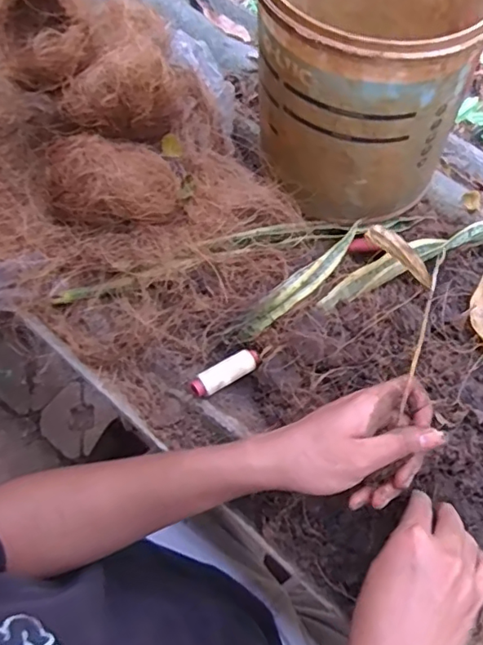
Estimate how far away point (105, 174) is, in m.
0.42
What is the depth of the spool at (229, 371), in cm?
44.9
